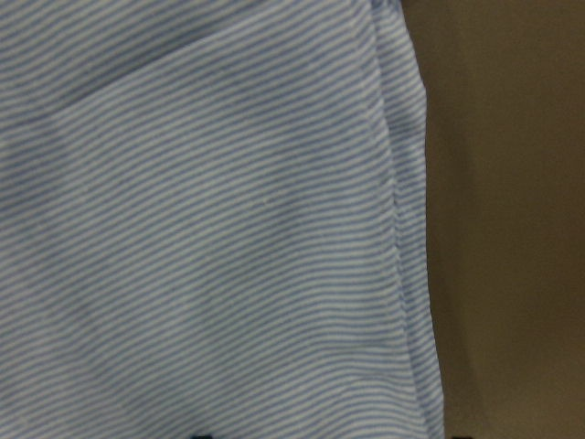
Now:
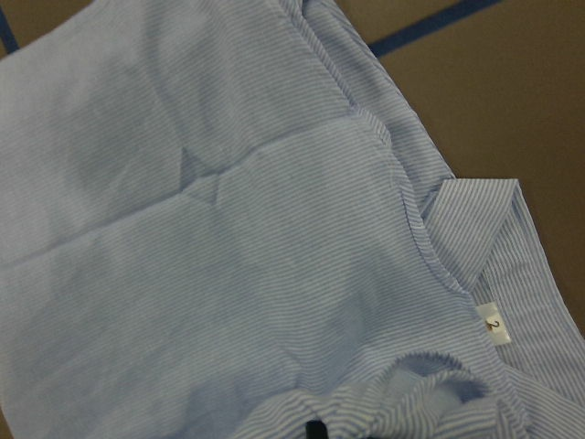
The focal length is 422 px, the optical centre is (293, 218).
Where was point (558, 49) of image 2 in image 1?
out of view
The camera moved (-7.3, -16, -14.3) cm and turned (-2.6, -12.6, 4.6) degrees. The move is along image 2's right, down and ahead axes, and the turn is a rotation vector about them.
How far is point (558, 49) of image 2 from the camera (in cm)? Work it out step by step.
Match in image 1: out of view, so can't triangulate
Depth ≈ 24.6 cm
